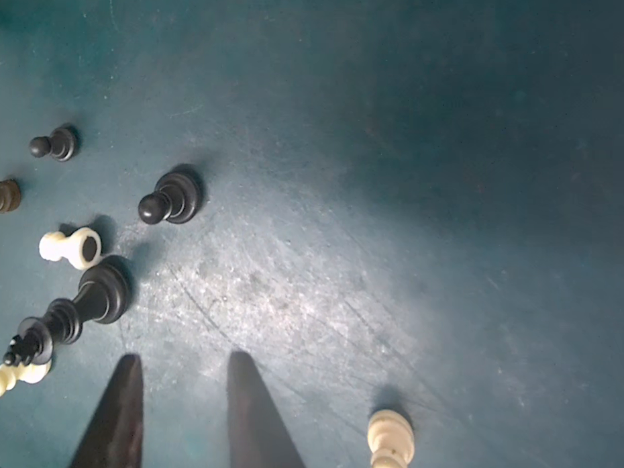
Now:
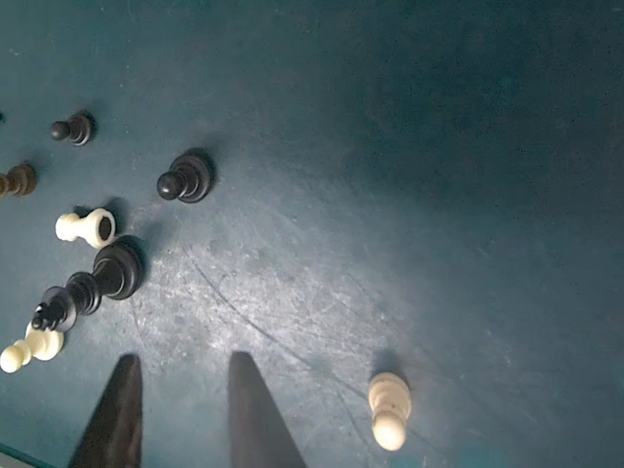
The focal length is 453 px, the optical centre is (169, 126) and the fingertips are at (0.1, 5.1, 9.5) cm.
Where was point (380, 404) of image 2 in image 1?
[380, 447]
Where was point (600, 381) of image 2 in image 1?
out of view
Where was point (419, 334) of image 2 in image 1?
[423, 370]
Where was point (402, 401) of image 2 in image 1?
[403, 444]
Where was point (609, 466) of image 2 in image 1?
out of view
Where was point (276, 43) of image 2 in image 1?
[267, 52]
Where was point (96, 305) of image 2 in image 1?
[77, 334]
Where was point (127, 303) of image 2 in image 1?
[114, 327]
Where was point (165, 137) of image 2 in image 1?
[151, 152]
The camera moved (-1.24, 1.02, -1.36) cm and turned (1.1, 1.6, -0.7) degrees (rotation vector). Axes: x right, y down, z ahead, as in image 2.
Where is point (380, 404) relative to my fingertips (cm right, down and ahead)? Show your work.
In image 1: (380, 447)
Lens distortion: small
Without the rotation = (380, 447) rotated by (-1.1, -1.6, 0.7) degrees = (364, 459)
Parallax in y = 459 - 404 = 55 px
Pixels from centre = 459 - 126 = 333 px
Depth = (focal length · move down - pixels from centre · move ahead) / parallax = (453 · 1.02 - 333 · (-1.36)) / 55 = (462.06 - (-452.88)) / 55 = 914.94 / 55 = 16.6 cm
Right of the camera ≈ 7.7 cm
Down from the camera ≈ 9.5 cm
From the fingertips = (right, down, depth) - fingertips = (7.7, 9.5, 16.6) - (0.1, 5.1, 9.5) = (7.6, 4.4, 7.1) cm
Between the fingers? no
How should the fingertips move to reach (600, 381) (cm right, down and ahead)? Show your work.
In image 1: out of view, so can't triangulate
Depth ≈ 15.9 cm
Right of the camera ≈ 15.1 cm
Down from the camera ≈ 8.4 cm
From the fingertips = (right, down, depth) - fingertips = (15.1, 8.4, 15.9) - (0.1, 5.1, 9.5) = (15.0, 3.3, 6.4) cm
Between the fingers? no
